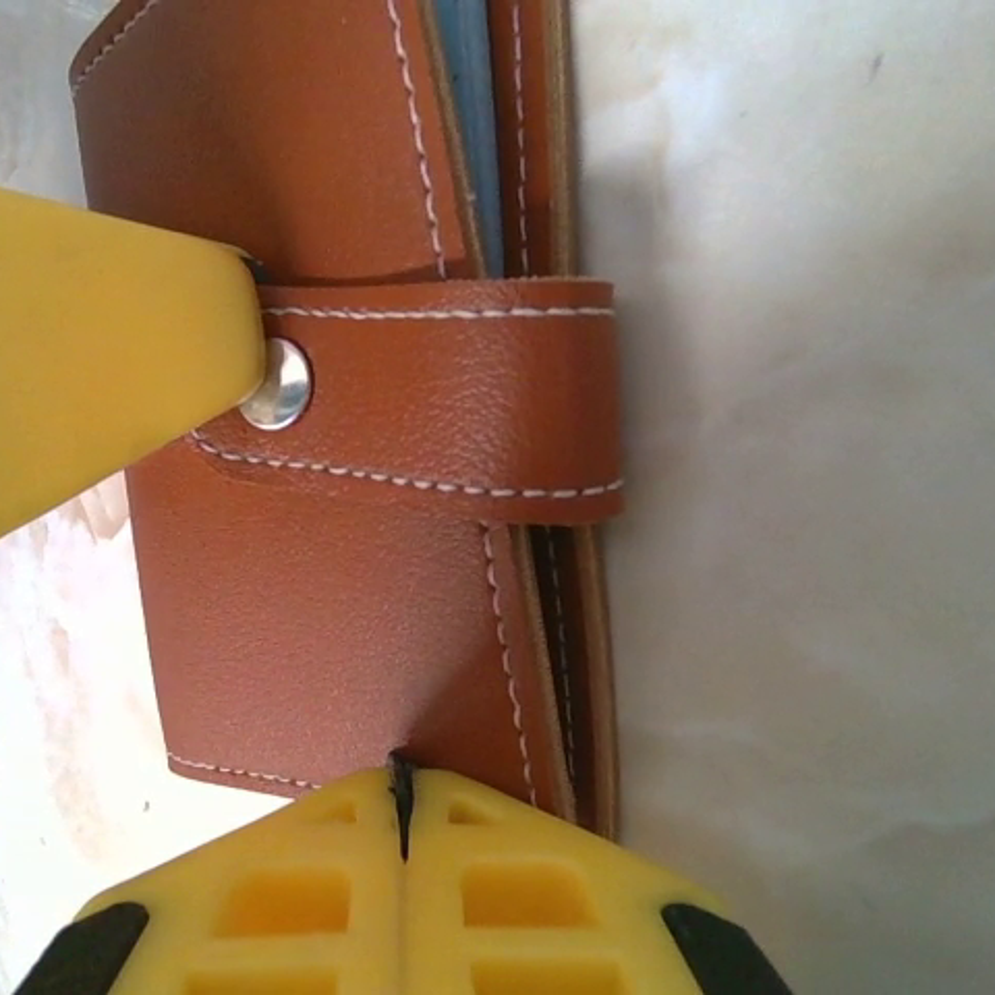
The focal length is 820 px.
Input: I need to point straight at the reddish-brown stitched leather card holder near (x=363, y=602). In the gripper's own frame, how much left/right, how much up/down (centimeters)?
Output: left: 0.5, up: 2.3
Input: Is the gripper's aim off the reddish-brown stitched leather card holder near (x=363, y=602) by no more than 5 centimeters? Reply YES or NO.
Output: YES.
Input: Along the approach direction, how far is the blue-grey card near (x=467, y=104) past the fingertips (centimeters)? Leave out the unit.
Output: 1.9
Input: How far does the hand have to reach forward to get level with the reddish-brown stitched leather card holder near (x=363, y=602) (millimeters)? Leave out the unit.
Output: 10
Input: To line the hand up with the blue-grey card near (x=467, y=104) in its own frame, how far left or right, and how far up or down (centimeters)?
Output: right: 0.6, up: 7.3
